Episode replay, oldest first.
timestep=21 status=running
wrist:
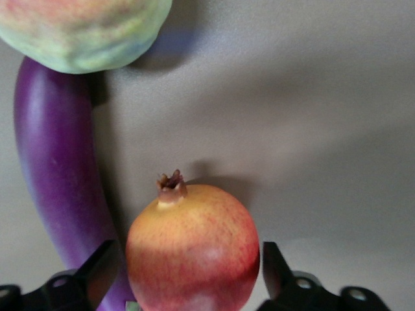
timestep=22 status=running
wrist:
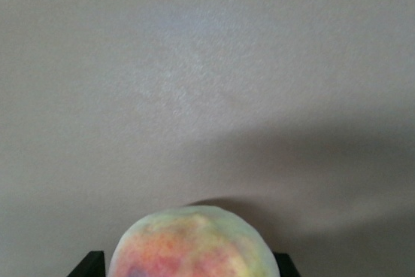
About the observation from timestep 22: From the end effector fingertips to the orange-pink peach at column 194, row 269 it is 6cm.
